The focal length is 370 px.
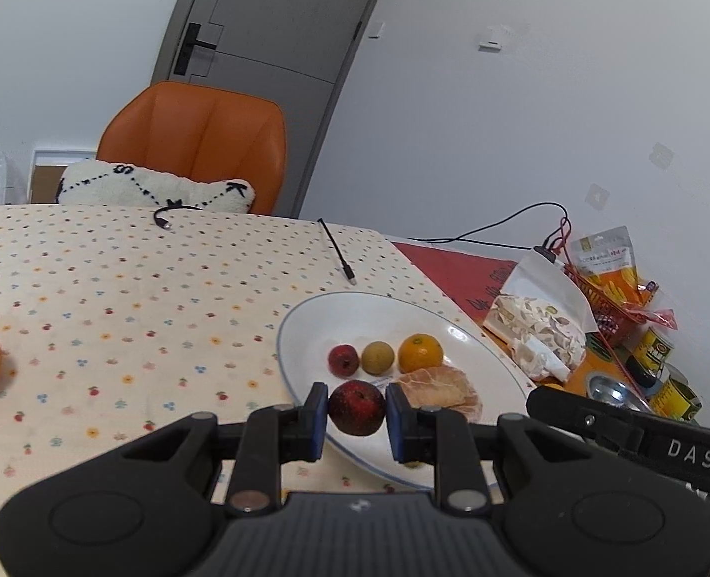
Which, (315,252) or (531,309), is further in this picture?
(315,252)

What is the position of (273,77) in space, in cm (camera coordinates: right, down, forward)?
(-37.7, -97.8, 148.8)

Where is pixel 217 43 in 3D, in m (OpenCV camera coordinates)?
(-0.589, -1.058, 1.265)

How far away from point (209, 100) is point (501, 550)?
1.002m

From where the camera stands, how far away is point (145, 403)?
200 millimetres

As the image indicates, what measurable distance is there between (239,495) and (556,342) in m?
0.445

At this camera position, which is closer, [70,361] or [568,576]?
[568,576]

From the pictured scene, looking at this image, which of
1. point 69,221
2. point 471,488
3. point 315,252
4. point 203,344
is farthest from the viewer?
point 315,252

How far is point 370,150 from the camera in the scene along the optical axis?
147.8cm

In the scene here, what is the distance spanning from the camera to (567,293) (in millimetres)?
413

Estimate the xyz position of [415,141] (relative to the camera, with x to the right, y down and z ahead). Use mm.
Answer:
(217, -537, 1266)

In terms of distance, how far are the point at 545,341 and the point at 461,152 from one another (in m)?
0.853

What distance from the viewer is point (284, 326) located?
259 mm

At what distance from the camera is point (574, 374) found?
1.476 ft

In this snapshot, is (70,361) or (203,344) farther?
(203,344)

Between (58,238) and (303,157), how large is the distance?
1621mm

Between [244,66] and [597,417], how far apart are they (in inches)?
68.73

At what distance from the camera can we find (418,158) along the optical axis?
125.2 centimetres

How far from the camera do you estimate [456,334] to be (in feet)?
1.137

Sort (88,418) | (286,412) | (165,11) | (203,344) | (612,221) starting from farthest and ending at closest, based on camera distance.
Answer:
(165,11)
(612,221)
(203,344)
(88,418)
(286,412)

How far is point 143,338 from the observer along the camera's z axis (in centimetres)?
24.6

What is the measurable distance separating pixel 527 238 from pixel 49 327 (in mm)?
1010

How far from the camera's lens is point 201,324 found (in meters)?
0.285
